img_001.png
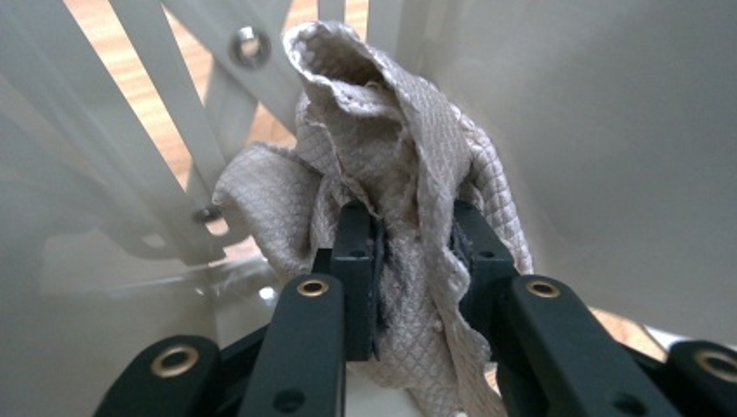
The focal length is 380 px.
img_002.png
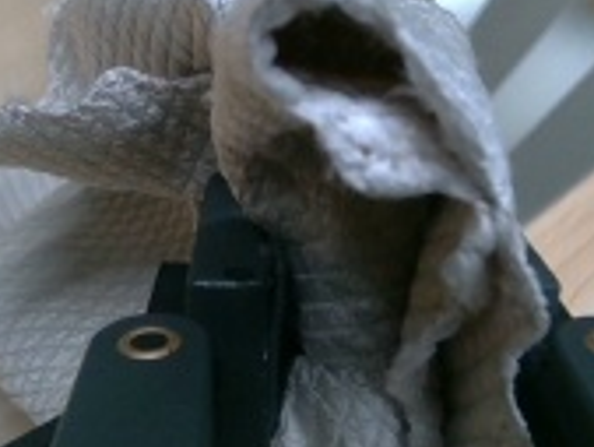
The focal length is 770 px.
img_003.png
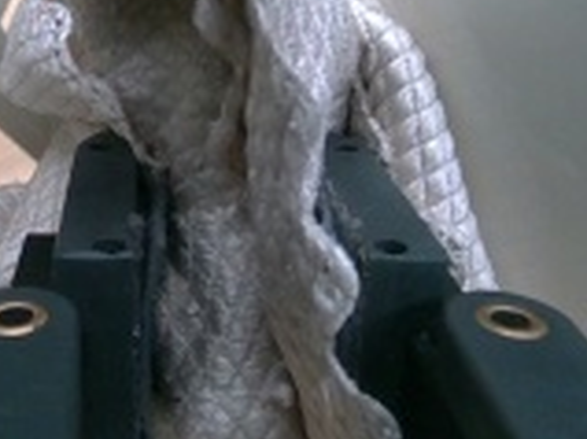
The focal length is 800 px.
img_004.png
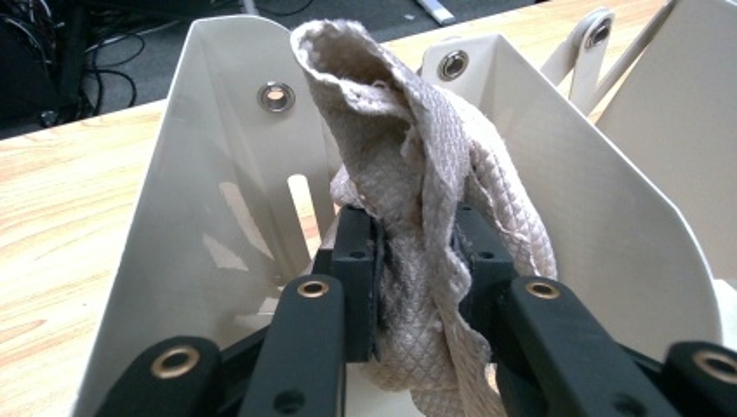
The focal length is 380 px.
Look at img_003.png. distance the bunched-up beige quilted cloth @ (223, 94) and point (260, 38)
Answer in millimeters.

Around 11 mm.

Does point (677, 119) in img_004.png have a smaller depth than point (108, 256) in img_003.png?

Nope.

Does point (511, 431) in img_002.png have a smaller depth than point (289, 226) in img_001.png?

Yep.

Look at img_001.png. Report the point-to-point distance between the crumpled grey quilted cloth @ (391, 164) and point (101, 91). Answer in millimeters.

Around 65 mm.

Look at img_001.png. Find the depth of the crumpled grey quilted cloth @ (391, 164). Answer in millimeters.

Around 90 mm.

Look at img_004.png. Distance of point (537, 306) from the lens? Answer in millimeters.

Around 65 mm.

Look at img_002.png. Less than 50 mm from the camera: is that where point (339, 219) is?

Nope.

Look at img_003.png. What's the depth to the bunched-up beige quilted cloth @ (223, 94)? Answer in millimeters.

Around 92 mm.

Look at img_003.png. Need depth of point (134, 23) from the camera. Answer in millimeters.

Around 92 mm.

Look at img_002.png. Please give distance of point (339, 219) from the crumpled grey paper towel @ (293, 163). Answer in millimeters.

Around 8 mm.

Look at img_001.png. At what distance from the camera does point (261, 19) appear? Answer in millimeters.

Around 84 mm.

